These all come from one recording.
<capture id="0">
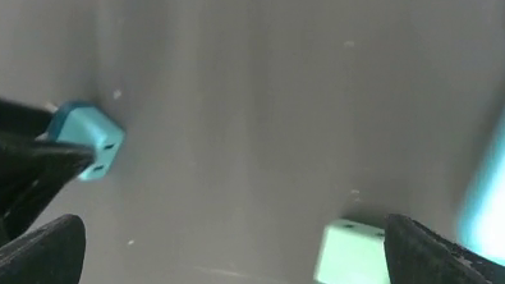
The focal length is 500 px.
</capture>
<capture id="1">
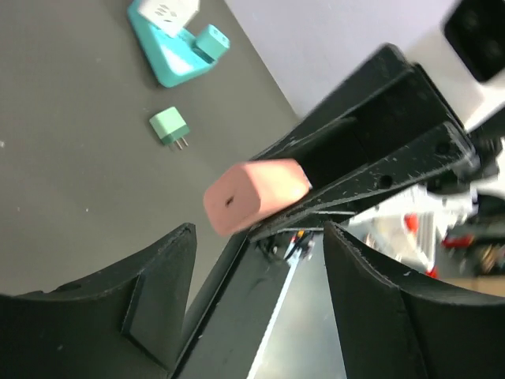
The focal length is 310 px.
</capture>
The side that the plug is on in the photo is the left.
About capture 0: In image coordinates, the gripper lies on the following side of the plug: left.
